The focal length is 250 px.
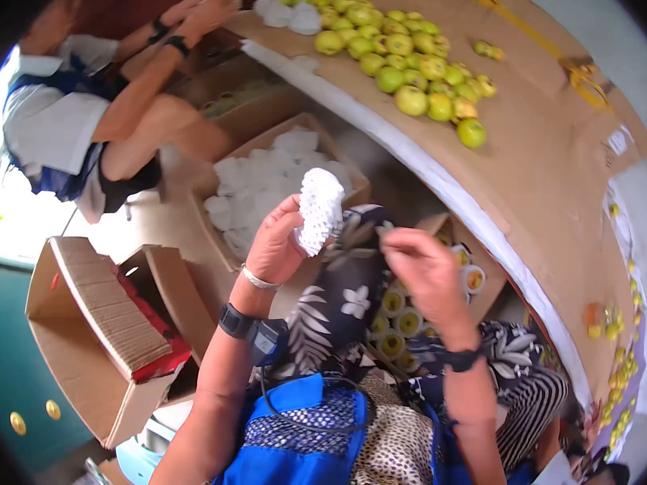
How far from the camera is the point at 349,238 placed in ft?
1.14

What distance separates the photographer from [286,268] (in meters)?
0.30

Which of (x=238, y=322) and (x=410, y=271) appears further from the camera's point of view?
(x=238, y=322)

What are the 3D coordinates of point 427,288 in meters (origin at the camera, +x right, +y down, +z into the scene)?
(0.103, 0.045, 0.229)

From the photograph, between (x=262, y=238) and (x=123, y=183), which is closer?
(x=262, y=238)

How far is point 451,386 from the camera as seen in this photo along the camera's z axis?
26.1 cm

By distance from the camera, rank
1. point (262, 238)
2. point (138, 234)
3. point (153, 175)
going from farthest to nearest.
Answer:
point (138, 234) → point (153, 175) → point (262, 238)

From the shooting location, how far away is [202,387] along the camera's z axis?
27.5cm

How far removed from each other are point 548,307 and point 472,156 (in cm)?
38.1

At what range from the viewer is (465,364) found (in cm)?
23.4

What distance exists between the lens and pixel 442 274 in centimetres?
22.5

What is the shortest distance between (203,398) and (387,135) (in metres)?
0.53

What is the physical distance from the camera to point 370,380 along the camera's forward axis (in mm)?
365

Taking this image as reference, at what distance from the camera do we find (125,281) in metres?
0.51

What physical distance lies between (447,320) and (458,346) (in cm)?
4.6

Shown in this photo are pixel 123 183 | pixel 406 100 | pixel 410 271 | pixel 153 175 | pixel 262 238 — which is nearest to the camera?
pixel 410 271

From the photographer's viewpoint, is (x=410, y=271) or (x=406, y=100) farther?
(x=406, y=100)

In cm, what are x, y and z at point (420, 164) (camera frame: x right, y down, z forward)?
(18.1, -14.9, 42.6)

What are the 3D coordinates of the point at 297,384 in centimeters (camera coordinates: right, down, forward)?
(-3.5, 18.3, 28.3)

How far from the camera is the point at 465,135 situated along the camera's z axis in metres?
0.42

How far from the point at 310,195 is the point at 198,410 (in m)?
0.29

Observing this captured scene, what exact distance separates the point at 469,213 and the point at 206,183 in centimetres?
59.0

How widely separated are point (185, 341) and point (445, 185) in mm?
660
